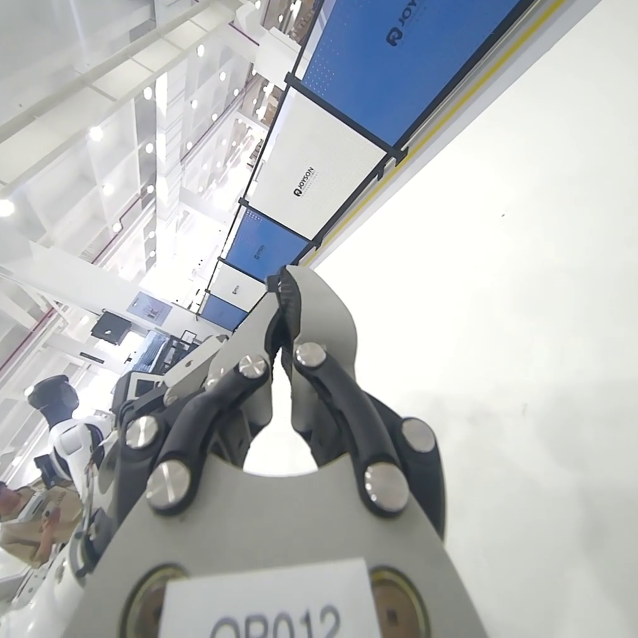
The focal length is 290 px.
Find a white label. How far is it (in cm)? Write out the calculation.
Position in the image: (325, 600)
Edges: (164, 598), (372, 598)
Span in the image = 372 - 164 = 208 px
Physical span ≈ 3.4 cm
Distance = focal length × physical span / span in the image = 290 × 3.4 / 208 = 4.7 cm
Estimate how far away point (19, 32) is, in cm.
320.0
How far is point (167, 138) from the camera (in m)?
5.596
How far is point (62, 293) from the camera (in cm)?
388.4
